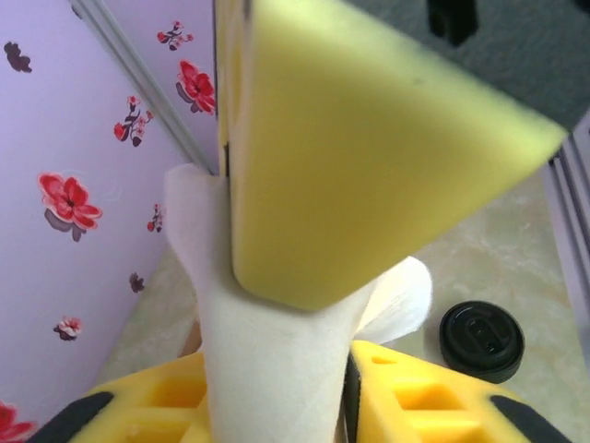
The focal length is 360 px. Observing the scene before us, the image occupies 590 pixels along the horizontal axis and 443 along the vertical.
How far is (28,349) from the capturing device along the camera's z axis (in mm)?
524

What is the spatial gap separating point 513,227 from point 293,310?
579mm

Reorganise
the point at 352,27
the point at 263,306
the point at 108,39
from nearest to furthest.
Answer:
the point at 352,27
the point at 263,306
the point at 108,39

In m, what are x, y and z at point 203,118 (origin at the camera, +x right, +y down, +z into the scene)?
(-0.197, -0.220, 0.777)

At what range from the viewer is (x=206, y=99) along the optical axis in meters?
0.737

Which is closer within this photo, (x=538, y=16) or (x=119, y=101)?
(x=538, y=16)

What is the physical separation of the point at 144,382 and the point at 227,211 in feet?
0.120

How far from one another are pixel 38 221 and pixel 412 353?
1.888ft

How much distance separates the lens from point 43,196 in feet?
1.816

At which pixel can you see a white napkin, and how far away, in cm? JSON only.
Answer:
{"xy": [277, 323], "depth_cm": 5.7}

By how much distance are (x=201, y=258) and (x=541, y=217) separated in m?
0.607

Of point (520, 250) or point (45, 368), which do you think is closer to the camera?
point (520, 250)

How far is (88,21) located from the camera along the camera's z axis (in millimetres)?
627

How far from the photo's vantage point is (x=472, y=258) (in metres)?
0.528

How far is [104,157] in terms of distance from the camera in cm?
65.2

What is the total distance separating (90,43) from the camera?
0.632 m

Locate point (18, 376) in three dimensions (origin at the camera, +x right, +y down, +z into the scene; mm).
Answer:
(-394, 221, 512)

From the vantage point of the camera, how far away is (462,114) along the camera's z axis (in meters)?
0.035
